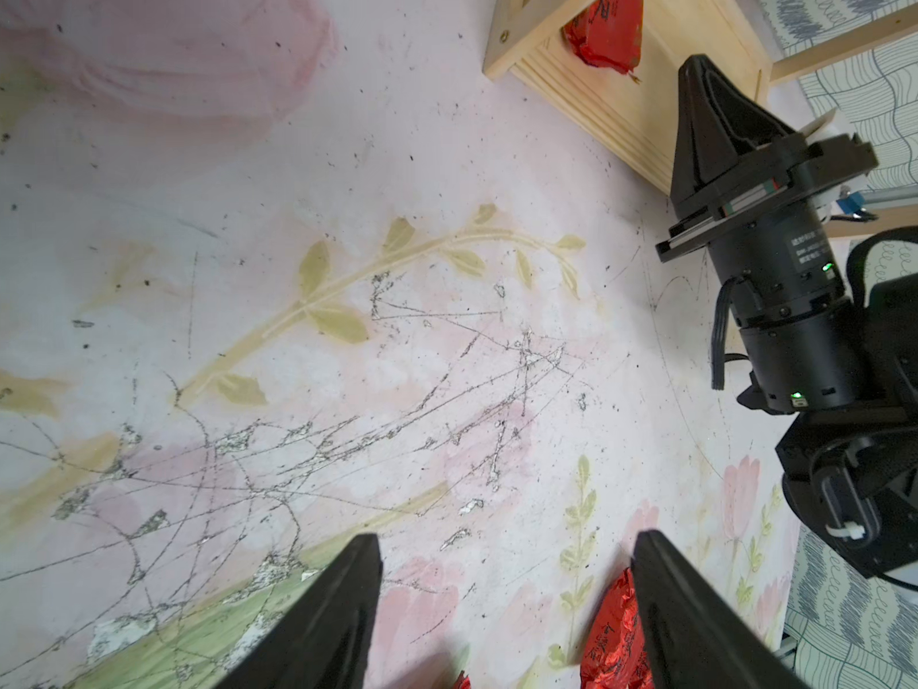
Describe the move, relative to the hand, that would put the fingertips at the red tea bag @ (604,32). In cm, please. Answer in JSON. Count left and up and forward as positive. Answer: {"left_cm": -5.6, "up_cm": 13.4, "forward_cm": 21.0}
